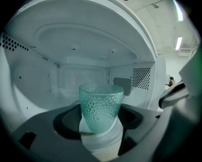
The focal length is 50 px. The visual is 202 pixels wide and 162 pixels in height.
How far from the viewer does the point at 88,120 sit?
0.061 m

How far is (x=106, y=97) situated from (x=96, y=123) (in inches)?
1.91

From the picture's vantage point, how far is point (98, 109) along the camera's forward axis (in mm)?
52

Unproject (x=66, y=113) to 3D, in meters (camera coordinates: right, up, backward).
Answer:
(-0.038, -0.036, -0.041)

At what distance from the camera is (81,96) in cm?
5.9

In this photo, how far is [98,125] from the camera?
59 millimetres

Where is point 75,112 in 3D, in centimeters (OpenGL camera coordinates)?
(-3.6, -4.5, -5.7)

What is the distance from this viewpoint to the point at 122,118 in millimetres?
61

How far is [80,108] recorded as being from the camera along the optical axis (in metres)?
0.070

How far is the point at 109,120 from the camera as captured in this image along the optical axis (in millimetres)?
60

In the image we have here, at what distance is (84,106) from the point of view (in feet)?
0.190

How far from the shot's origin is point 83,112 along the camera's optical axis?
0.210 ft

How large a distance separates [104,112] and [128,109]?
32 mm

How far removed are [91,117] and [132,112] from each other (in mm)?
55

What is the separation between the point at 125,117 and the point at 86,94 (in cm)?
6.5

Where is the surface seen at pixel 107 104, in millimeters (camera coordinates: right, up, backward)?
(8, -27, -52)

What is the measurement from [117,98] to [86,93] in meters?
0.038
